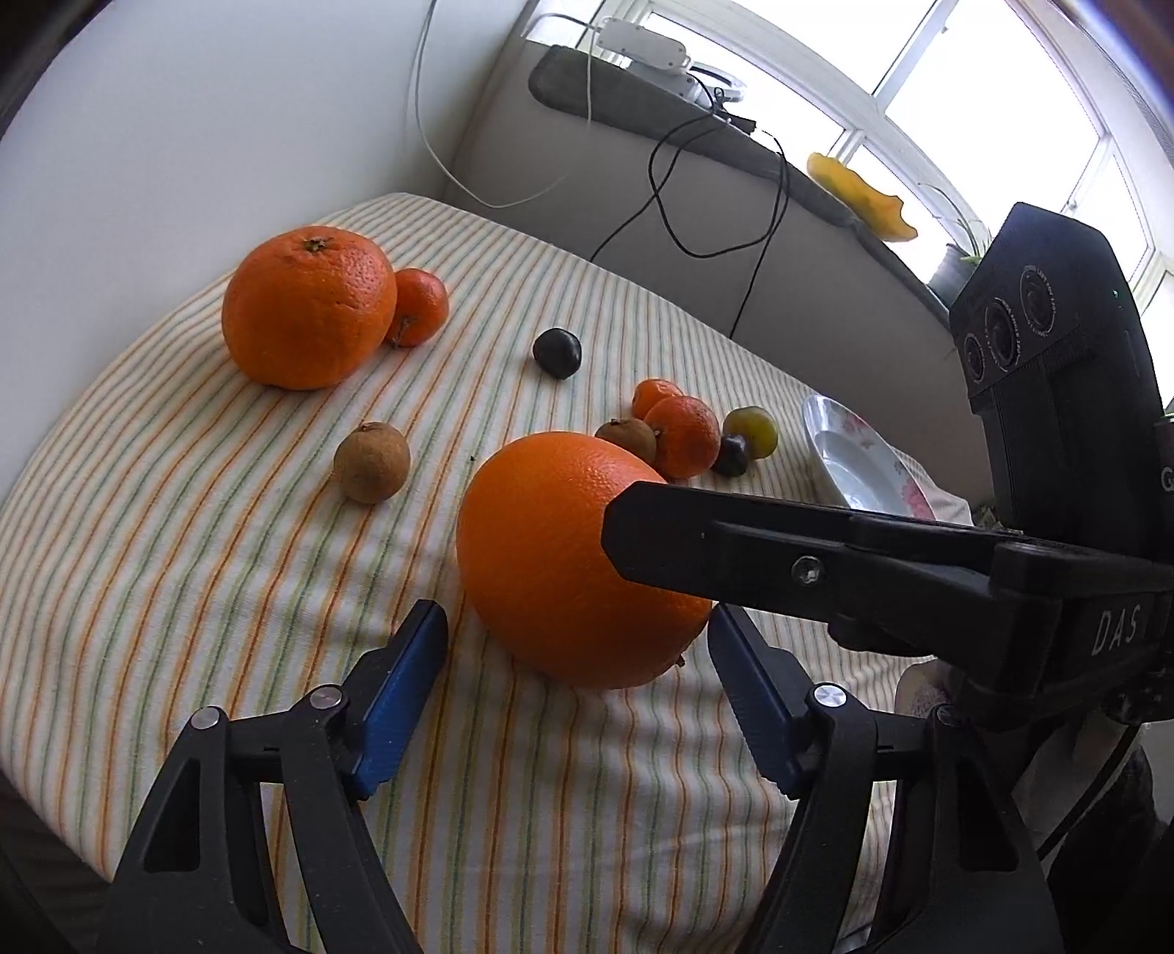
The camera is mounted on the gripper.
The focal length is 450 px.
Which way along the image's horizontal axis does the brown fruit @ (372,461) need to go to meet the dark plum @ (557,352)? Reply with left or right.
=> right
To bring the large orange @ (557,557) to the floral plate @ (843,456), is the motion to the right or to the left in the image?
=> right
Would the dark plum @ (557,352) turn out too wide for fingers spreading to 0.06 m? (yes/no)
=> no
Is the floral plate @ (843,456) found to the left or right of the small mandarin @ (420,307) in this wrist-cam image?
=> right
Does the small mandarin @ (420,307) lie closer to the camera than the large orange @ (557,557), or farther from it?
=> farther
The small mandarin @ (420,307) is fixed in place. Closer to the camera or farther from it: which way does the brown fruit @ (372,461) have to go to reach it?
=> farther
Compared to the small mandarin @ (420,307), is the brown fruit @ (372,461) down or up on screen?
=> down
